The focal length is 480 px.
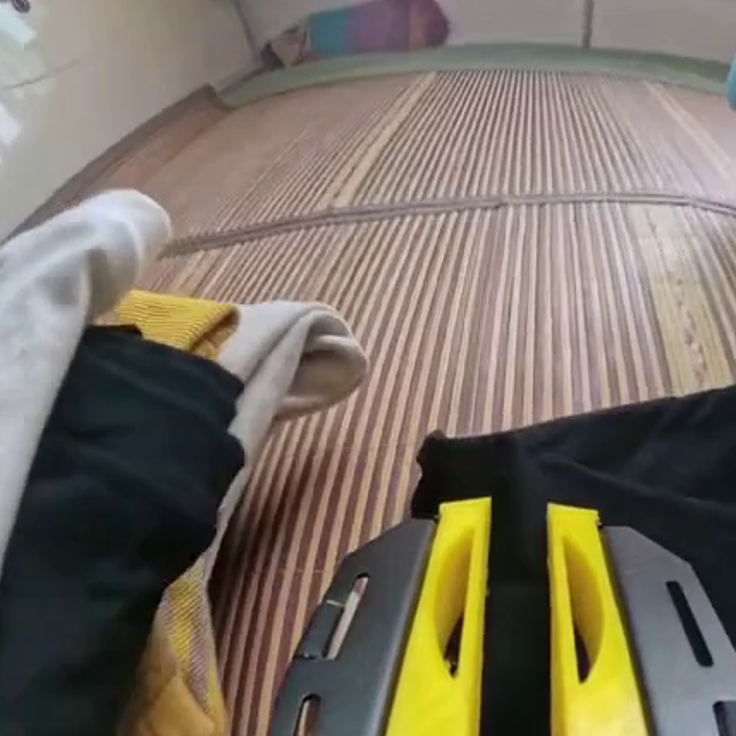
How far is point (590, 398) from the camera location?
0.858 ft

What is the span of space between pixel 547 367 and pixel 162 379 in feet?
0.728

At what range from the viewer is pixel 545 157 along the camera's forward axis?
0.545 meters

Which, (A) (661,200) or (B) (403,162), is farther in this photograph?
(B) (403,162)

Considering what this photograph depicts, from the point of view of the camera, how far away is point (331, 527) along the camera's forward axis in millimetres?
254

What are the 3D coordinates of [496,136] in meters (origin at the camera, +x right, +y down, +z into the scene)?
(0.147, -0.319, 0.625)

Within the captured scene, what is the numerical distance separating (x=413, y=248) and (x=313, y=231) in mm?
131

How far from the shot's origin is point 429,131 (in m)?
0.684

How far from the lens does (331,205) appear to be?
55.4 centimetres

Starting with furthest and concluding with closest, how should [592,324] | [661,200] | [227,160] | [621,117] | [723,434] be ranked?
1. [227,160]
2. [621,117]
3. [661,200]
4. [592,324]
5. [723,434]

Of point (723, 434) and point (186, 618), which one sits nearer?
point (186, 618)

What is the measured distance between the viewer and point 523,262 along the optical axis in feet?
1.247

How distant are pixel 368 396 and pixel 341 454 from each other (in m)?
0.046

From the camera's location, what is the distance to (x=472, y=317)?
13.51 inches

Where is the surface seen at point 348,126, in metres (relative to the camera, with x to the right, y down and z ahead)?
(-0.053, -0.395, 0.783)

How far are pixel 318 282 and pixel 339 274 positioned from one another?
1.9 cm

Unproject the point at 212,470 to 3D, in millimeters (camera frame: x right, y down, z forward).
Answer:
(-45, 26, 136)

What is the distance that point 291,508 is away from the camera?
27.1cm

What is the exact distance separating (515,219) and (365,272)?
0.144 meters

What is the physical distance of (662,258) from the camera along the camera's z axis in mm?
350

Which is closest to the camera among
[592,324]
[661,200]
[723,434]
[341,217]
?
[723,434]

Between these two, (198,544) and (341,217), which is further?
(341,217)

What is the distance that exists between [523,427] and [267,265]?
1.069 feet
